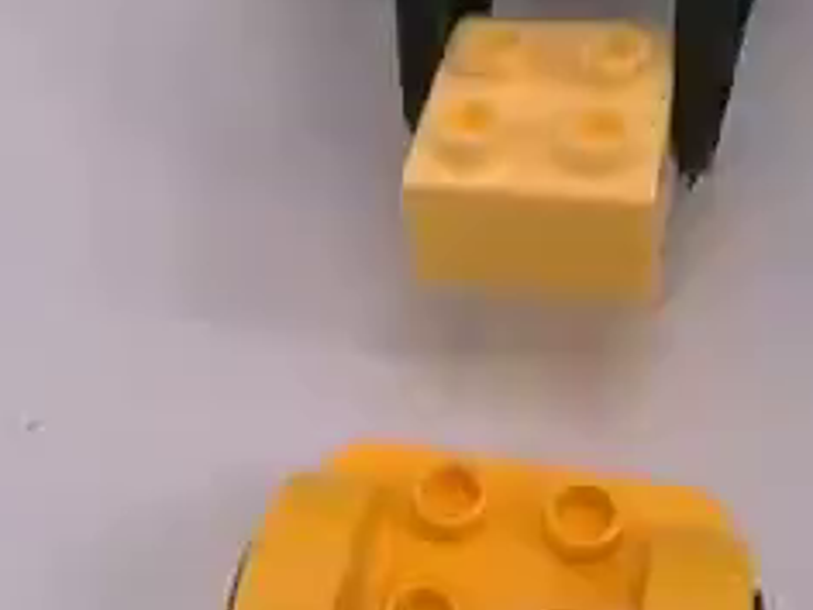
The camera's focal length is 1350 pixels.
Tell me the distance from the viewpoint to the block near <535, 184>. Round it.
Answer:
It's 17 centimeters away.
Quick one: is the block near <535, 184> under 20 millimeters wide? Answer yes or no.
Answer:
No
